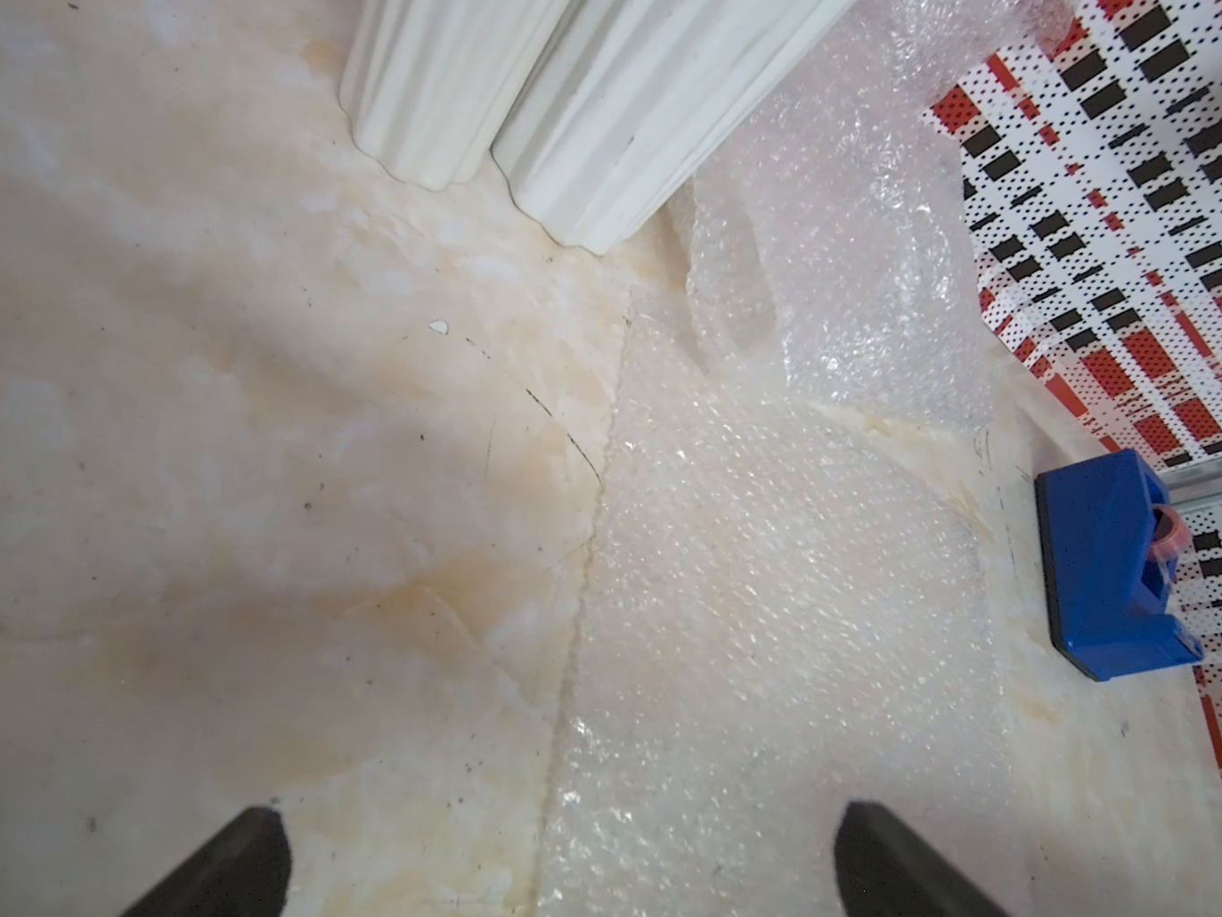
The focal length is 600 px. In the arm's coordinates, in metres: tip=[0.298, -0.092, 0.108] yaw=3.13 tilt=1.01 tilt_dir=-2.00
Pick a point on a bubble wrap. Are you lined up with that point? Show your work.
Bubble wrap: pixel (832, 290)
Spot straight below the gripper: (376, 811)
Error right in the picture ~ 0.171 m
Error up in the picture ~ 0.204 m
Picture right, in the arm's axes = (cos(yaw), sin(yaw)) = (cos(3.13), sin(3.13)) = (-1.000, 0.012)
Picture up, in the arm's axes = (-sin(yaw), cos(yaw)) = (-0.012, -1.000)
Move = error right * picture right + error up * picture up = 0.171 * (-1.000, 0.012) + 0.204 * (-0.012, -1.000) = (-0.173, -0.202) m
New position = tip + move = (0.298, -0.092) + (-0.173, -0.202) = (0.125, -0.294) m
Length of the move = sqrt((-0.173)**2 + (-0.202)**2) = 0.266 m
Lined up (within 0.02 m)? 0.266 >= 0.02, so no
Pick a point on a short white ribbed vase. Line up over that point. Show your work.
Short white ribbed vase: pixel (672, 48)
Spot straight below the gripper: (376, 811)
Error right in the picture ~ 0.042 m
Error up in the picture ~ 0.214 m
Picture right, in the arm's axes = (cos(yaw), sin(yaw)) = (cos(3.13), sin(3.13)) = (-1.000, 0.012)
Picture up, in the arm's axes = (-sin(yaw), cos(yaw)) = (-0.012, -1.000)
Move = error right * picture right + error up * picture up = 0.042 * (-1.000, 0.012) + 0.214 * (-0.012, -1.000) = (-0.045, -0.213) m
New position = tip + move = (0.298, -0.092) + (-0.045, -0.213) = (0.253, -0.305) m
Length of the move = sqrt((-0.045)**2 + (-0.213)**2) = 0.218 m
Already lined up (within 0.02 m)? 0.218 >= 0.02, so no
